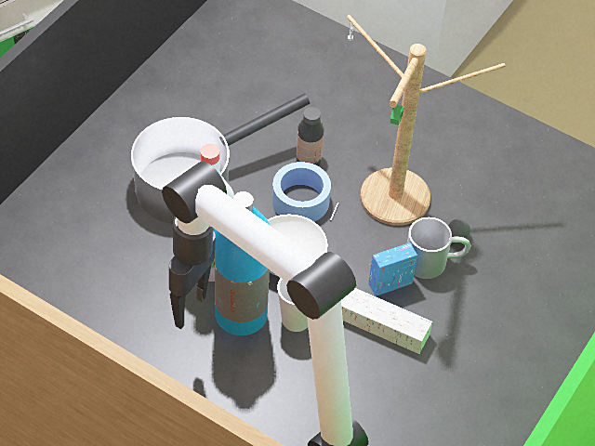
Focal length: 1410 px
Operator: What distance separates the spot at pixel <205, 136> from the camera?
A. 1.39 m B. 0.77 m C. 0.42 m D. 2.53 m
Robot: D.
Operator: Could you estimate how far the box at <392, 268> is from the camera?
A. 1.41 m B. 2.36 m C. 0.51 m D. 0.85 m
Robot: B.
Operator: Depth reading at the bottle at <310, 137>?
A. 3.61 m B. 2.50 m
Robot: B.
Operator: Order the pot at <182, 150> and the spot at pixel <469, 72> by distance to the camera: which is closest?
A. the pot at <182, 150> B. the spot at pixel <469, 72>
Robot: A.
